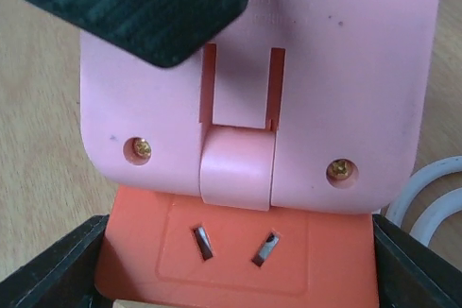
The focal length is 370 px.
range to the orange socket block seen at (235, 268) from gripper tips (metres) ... 0.022
